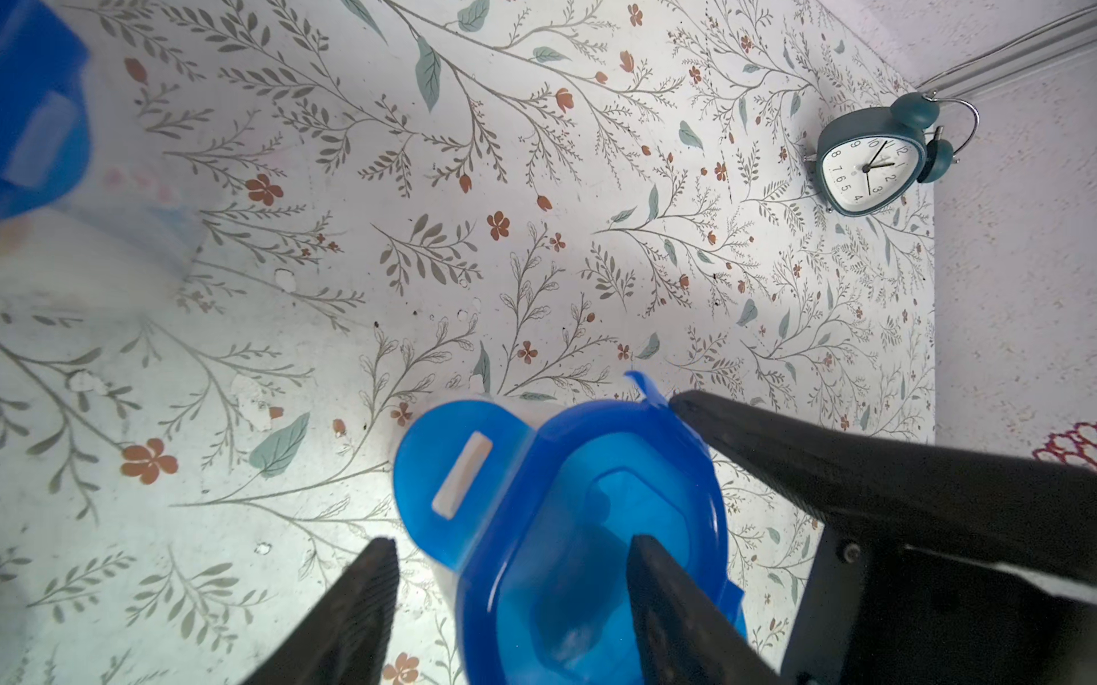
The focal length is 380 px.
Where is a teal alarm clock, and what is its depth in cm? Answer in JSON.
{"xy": [874, 155], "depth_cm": 38.2}
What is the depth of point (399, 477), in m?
0.209
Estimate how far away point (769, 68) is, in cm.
37.3
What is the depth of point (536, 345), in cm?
25.1
